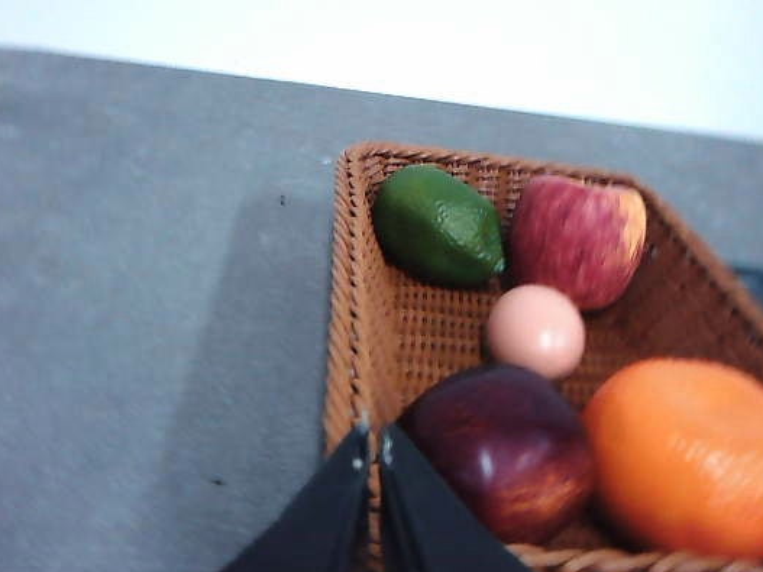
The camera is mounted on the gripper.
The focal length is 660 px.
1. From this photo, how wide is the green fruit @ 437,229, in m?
0.079
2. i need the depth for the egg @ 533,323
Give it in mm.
292
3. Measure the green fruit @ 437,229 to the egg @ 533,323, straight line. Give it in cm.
8.3
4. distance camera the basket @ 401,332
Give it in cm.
33.7
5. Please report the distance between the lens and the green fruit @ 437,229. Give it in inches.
13.8
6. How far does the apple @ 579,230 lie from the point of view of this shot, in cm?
33.5
